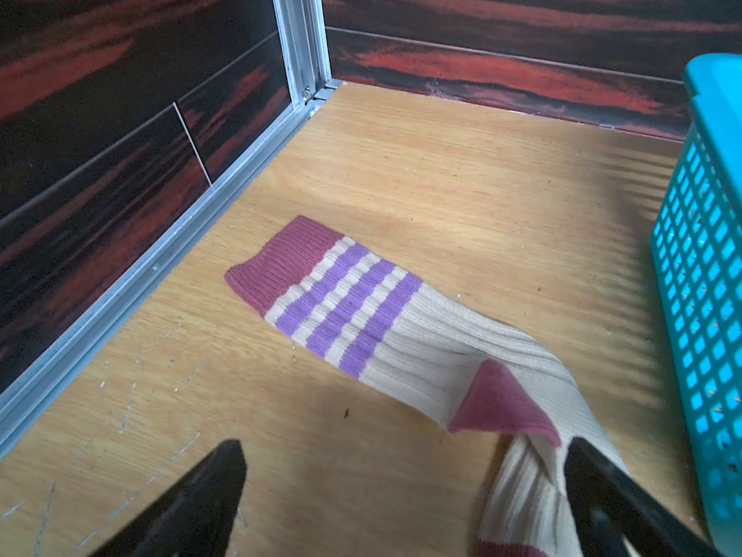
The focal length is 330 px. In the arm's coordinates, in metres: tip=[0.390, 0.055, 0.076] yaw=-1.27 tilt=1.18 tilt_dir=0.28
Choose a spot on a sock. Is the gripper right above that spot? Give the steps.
Sock: at (445, 359)
Spot straight below the gripper: (386, 491)
Offset right in the picture ≈ 0.032 m
Offset up in the picture ≈ 0.057 m
Picture right, in the arm's axes = (cos(yaw), sin(yaw)) = (cos(-1.27), sin(-1.27)) = (0.296, -0.955)
Picture up, in the arm's axes = (-sin(yaw), cos(yaw)) = (0.955, 0.296)
Move = offset right × picture right + offset up × picture up = 0.032 × (0.296, -0.955) + 0.057 × (0.955, 0.296) = (0.064, -0.014) m
Target = tip + move = (0.390, 0.055) + (0.064, -0.014) = (0.454, 0.041) m
Distance to move = √(0.064² + (-0.014)²) = 0.066 m
Lined up (within 0.02 m)? 0.066 ≥ 0.02, so no
